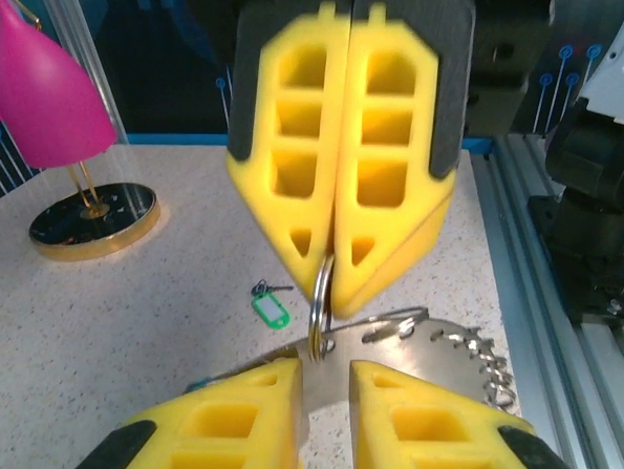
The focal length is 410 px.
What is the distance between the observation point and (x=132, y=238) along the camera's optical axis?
1.638ft

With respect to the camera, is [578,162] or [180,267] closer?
[578,162]

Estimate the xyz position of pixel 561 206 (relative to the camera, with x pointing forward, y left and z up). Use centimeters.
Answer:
(39.6, -24.7, 2.8)

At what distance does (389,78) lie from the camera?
91 mm

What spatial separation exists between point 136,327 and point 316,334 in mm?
346

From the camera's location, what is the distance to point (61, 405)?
325 mm

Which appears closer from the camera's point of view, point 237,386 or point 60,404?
point 237,386

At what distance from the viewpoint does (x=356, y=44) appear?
0.287ft

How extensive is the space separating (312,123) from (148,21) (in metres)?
0.745

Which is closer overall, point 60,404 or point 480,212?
point 60,404

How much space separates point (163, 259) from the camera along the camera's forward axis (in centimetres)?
47.0

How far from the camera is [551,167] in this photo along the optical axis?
365mm

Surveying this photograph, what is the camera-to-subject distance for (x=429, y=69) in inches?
3.32

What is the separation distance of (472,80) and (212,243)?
404 millimetres

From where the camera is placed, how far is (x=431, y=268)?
0.418 m

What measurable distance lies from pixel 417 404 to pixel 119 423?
12.20 inches

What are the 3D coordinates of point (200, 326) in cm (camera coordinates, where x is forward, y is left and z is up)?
(38.1, 10.3, -8.6)

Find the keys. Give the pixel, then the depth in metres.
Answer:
[270,308], 0.390 metres
